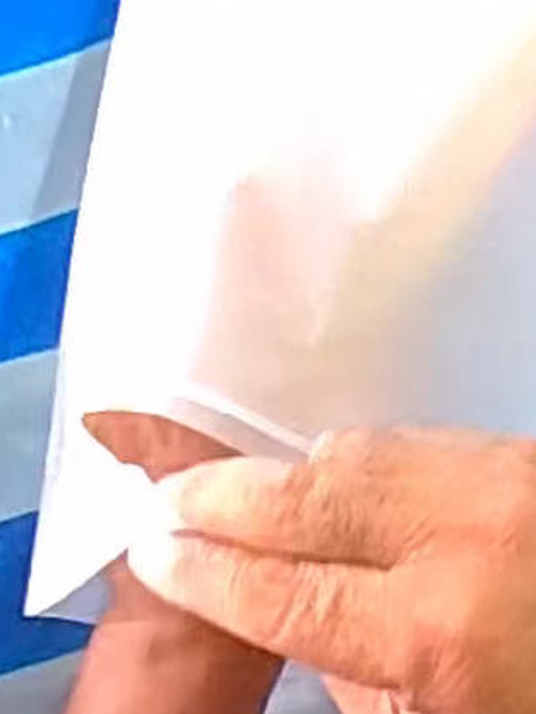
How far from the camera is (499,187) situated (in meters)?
0.391

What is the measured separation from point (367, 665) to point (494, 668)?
0.093 feet

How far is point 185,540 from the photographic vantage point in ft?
0.995

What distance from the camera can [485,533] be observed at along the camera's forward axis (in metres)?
0.264

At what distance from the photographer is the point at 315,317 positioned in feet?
1.137

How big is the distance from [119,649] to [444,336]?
134 mm

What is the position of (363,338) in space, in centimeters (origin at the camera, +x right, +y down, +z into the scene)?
(2.8, -0.5, 35.6)

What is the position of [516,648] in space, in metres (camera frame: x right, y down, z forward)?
(0.052, 0.061, 0.256)

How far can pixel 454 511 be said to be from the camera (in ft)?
0.887

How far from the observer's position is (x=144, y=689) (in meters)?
0.360

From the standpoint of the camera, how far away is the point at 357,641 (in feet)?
0.877

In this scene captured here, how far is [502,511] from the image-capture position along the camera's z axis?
0.268 m

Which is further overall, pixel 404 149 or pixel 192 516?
pixel 404 149

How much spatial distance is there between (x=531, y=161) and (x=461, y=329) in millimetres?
64

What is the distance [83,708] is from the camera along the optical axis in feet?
1.209

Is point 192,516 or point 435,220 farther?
point 435,220

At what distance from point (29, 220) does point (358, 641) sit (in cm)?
31.2

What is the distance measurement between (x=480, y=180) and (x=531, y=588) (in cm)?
16.8

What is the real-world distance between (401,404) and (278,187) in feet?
0.239

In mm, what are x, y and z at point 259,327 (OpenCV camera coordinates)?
(-2, -8, 346)
